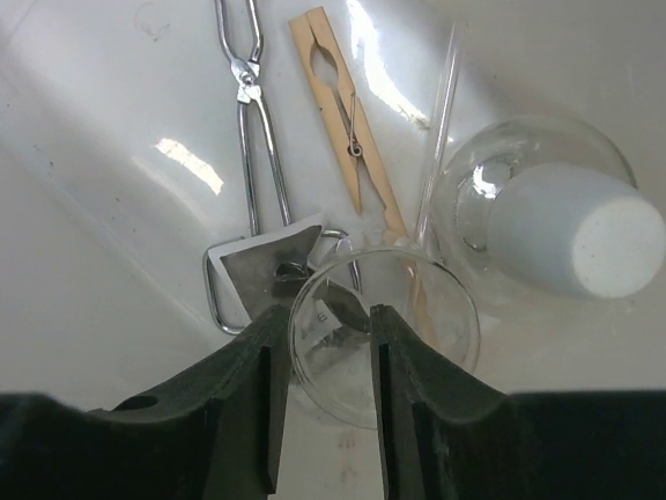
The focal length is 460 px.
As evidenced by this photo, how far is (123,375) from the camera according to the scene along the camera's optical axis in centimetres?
23.7

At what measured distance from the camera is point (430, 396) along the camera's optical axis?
7.3cm

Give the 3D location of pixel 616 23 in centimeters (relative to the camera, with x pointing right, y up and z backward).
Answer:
(12.7, 10.1, -19.6)

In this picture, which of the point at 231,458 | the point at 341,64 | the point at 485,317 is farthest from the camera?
the point at 485,317

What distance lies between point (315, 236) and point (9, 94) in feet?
0.534

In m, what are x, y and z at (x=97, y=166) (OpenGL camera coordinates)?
(-0.115, 0.041, -0.226)

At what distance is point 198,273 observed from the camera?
230 millimetres

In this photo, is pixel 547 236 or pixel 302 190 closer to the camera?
pixel 547 236

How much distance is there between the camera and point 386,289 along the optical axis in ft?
0.720

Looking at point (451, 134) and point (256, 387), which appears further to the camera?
point (451, 134)

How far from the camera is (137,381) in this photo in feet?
0.779

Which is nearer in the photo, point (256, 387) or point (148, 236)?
point (256, 387)

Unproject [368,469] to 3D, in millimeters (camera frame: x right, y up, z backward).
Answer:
(19, -119, -243)

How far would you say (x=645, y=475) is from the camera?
2.9cm

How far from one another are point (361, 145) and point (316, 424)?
146 mm

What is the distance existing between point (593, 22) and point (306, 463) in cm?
25.9

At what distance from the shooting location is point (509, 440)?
0.115ft

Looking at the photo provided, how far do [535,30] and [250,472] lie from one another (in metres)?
0.210

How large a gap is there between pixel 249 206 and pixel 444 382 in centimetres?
15.6

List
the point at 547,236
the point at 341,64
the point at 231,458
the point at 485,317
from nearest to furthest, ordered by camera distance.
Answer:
the point at 231,458, the point at 547,236, the point at 341,64, the point at 485,317

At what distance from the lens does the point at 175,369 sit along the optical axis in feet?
0.776

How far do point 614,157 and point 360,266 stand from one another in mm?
130

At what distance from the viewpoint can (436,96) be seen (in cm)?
20.8
